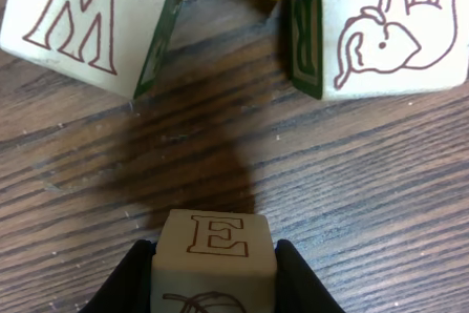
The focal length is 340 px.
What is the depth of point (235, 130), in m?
0.105
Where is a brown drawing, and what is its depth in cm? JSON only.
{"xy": [400, 36], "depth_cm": 6.9}
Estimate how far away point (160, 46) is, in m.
0.085
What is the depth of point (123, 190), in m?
0.111
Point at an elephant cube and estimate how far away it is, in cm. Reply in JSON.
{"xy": [382, 13], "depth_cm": 6.8}
